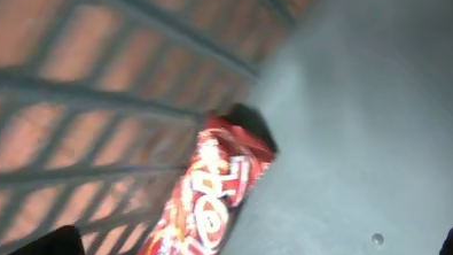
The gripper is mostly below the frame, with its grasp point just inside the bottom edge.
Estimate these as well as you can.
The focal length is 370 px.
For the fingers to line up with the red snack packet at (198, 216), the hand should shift 3.6 cm left.
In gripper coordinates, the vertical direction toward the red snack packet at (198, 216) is down.
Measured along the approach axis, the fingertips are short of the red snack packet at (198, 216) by 9.9 cm.
